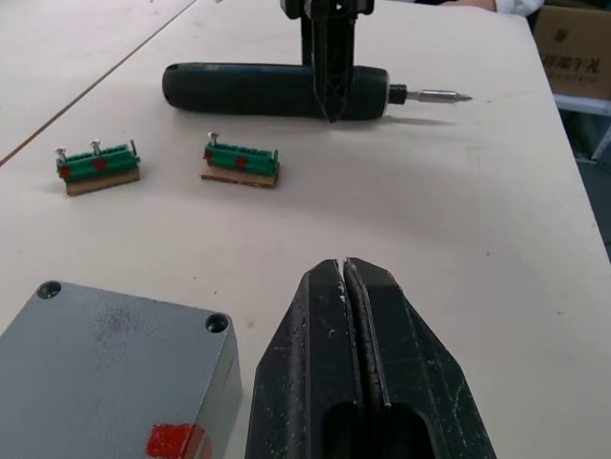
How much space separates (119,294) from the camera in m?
0.151

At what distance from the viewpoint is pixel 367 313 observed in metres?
0.072

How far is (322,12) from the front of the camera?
0.892 ft

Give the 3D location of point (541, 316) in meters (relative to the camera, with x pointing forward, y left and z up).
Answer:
(0.218, -0.121, -0.045)

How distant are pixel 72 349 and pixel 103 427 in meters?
0.030

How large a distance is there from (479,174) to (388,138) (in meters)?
0.071

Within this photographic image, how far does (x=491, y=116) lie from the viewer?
0.359 metres

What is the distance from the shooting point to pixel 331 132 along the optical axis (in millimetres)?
325

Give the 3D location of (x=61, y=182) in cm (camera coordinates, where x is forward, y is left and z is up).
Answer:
(27.0, 15.6, 3.0)

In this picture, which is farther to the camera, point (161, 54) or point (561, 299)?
point (161, 54)

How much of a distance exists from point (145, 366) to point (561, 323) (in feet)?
0.651

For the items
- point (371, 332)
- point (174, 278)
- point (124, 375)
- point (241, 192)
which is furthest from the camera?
point (241, 192)

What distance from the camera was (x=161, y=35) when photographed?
0.439m

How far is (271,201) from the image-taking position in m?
0.268

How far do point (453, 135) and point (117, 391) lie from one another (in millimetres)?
295

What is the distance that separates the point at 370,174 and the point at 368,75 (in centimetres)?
7.9

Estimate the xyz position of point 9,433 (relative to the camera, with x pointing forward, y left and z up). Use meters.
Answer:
(0.117, 0.083, -0.057)

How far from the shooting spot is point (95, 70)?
1.235ft

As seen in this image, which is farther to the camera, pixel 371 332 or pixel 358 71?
pixel 358 71

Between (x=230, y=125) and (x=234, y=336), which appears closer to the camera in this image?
(x=234, y=336)

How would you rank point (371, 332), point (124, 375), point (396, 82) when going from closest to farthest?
point (371, 332) < point (124, 375) < point (396, 82)

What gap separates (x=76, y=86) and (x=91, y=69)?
0.031 m

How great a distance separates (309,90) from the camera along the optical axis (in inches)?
12.52
